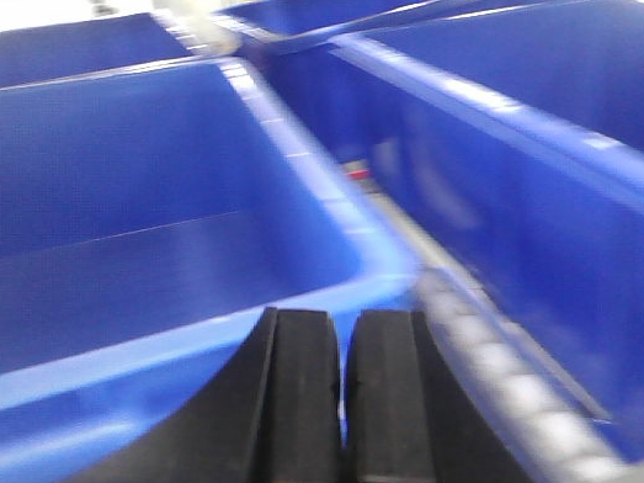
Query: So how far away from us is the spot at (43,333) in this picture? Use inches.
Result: Around 18.8 inches.
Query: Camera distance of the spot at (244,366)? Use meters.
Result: Around 0.098 meters.
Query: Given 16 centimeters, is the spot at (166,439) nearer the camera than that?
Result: Yes.
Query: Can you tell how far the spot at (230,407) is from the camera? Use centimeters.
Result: Around 8.7 centimeters.
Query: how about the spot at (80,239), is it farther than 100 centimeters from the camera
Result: No.
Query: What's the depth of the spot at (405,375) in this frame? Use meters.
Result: Around 0.099 meters.
